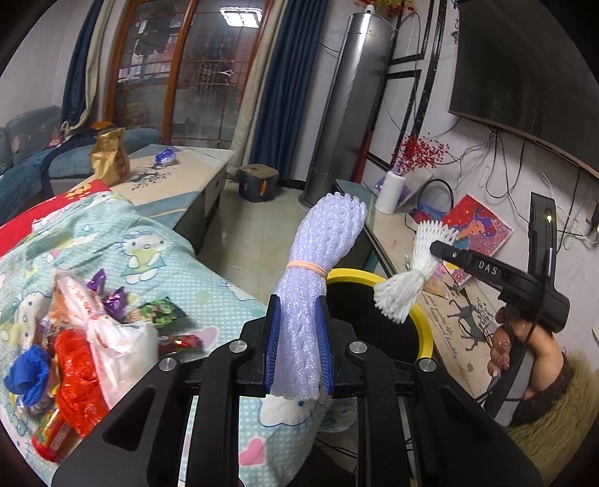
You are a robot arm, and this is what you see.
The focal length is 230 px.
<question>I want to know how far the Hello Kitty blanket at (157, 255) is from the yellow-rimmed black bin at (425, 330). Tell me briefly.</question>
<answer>Roughly 472mm in a straight line.</answer>
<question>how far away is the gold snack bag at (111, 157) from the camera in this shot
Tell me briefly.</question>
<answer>667mm.</answer>
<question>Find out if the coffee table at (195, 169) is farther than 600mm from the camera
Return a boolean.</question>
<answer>True</answer>
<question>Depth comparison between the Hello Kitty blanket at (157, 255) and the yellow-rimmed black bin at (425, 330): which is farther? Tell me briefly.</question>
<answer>The yellow-rimmed black bin sits farther back.</answer>
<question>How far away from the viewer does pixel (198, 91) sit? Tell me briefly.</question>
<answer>The camera is 1773mm from pixel (198, 91).</answer>
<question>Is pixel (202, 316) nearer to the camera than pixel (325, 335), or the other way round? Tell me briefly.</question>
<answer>That's pixel (325, 335).</answer>
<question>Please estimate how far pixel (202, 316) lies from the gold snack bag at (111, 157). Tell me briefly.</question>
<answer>I get 909mm.</answer>
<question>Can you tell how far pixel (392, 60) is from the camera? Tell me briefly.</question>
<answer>About 1331mm from the camera.</answer>
